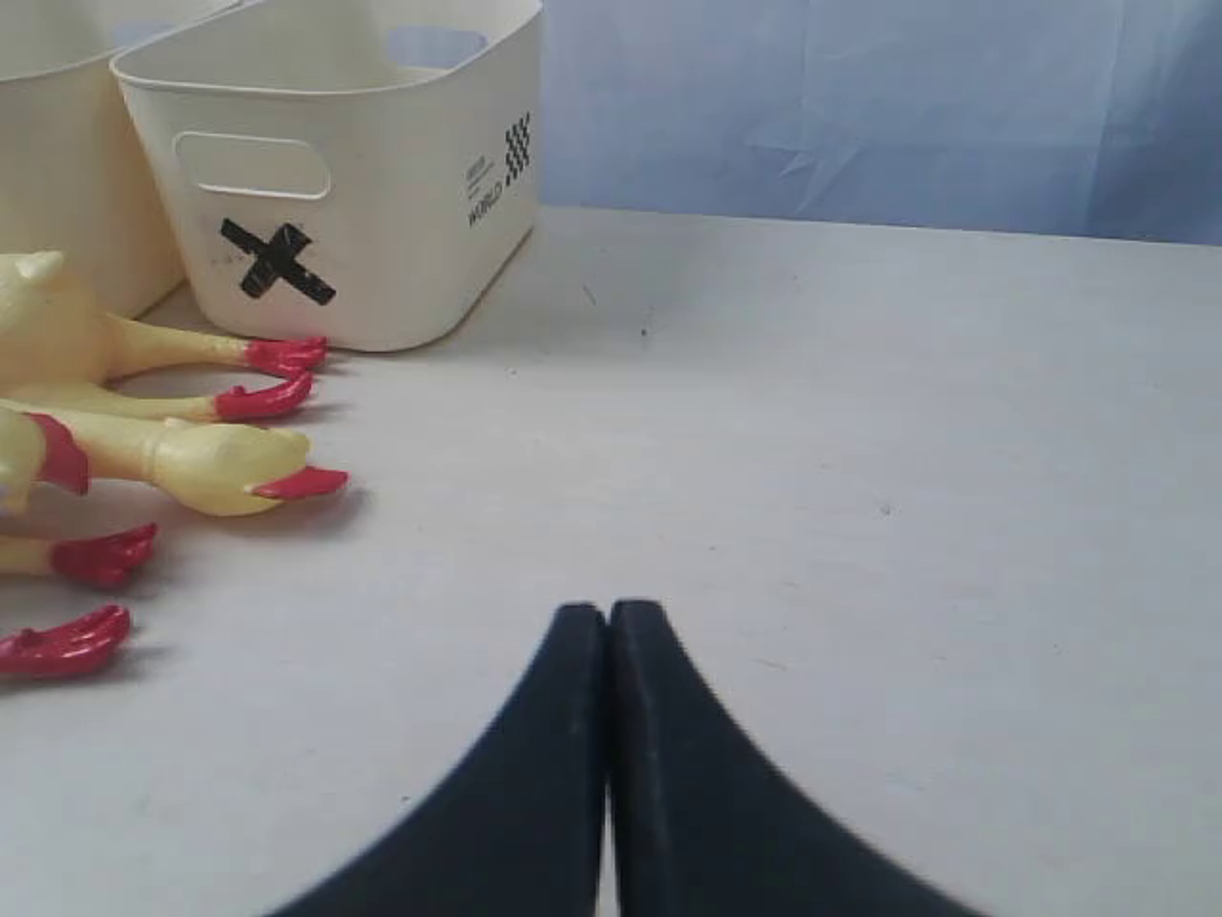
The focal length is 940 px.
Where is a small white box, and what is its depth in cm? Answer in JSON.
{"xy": [340, 148], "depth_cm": 43.3}
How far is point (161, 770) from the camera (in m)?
0.300
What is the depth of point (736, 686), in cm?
32.5
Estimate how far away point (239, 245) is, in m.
0.481
